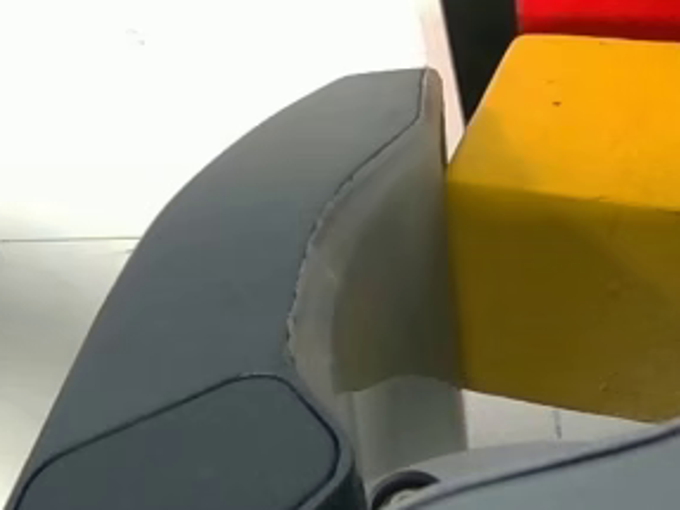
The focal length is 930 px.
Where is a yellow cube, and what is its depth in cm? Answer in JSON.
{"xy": [607, 164], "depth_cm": 11.7}
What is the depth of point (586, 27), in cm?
16.1
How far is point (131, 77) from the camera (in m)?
0.234
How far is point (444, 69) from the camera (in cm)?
21.6
